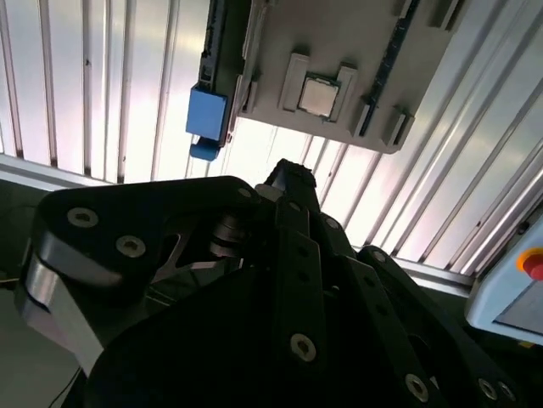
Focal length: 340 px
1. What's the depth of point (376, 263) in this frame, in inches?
It's roughly 4.5 inches from the lens.
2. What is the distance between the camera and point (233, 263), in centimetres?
Close to 11.2 centimetres.
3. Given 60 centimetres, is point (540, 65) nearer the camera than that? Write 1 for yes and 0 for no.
1
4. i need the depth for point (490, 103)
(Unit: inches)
It's about 13.3 inches away.
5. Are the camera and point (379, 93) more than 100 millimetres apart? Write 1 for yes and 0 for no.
1
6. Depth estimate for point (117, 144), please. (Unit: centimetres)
Around 38.4 centimetres.
